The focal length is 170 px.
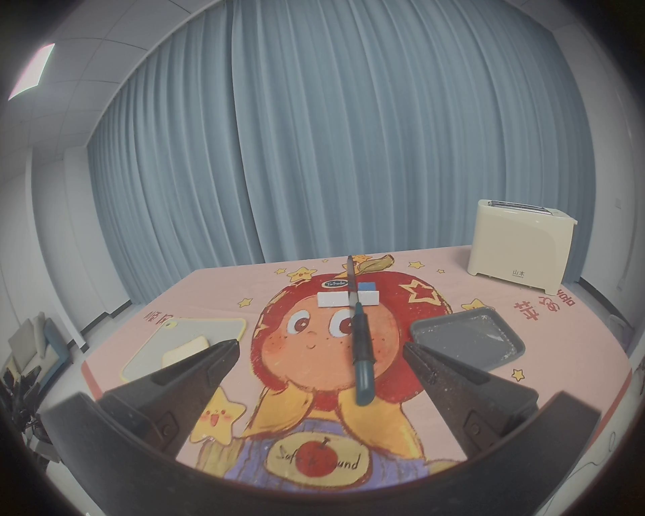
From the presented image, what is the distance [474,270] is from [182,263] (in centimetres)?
196.7

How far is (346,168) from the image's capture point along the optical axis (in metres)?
0.867

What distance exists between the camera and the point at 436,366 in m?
0.063

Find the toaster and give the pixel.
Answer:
(521,246)

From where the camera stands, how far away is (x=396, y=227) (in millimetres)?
946

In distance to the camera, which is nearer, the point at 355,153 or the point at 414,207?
the point at 355,153

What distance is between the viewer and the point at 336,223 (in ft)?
3.290

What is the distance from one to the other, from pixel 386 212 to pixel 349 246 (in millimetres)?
298

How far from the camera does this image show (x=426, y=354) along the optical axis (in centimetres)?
7.3

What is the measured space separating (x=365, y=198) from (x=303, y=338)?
2.739ft

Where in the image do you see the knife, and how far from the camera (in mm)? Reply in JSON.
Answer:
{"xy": [360, 336], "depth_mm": 192}

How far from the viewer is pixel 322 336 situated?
26.4 cm

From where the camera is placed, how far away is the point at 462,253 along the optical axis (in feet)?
1.408

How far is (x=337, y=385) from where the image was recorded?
18.3cm

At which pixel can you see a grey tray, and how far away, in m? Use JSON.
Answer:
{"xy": [467, 336], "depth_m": 0.193}

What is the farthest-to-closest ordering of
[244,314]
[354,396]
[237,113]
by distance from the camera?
[237,113], [244,314], [354,396]

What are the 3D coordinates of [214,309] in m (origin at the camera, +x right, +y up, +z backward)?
(-0.259, -0.126, -0.370)

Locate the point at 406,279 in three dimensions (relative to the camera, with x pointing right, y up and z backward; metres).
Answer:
(0.190, -0.050, -0.369)

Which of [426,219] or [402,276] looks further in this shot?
[426,219]

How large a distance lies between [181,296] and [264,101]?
107.0 cm
